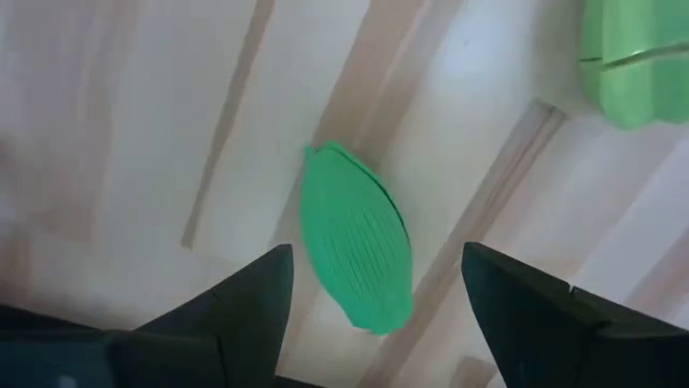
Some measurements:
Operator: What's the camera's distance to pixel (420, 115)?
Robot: 16.7 cm.
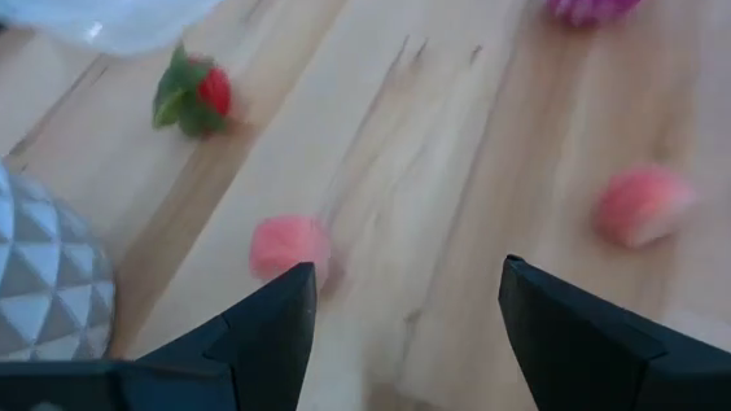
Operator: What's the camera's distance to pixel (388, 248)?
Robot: 16.3 cm.
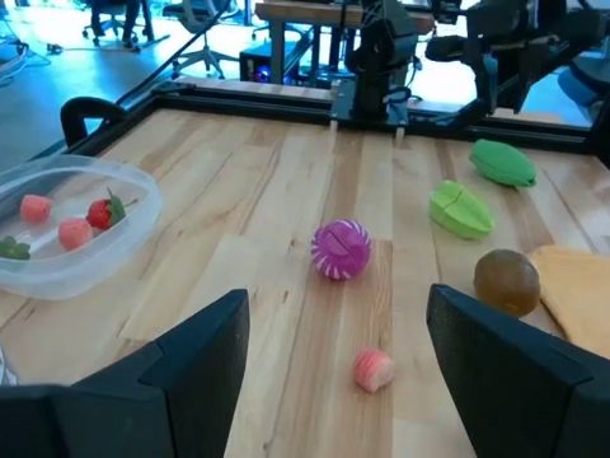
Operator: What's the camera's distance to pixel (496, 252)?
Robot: 36.6 cm.
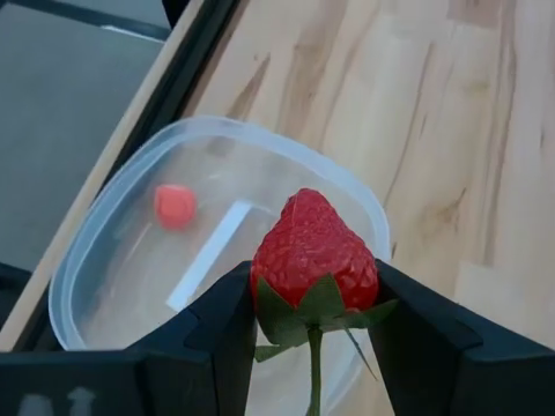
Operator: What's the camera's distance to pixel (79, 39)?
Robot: 142.3 cm.
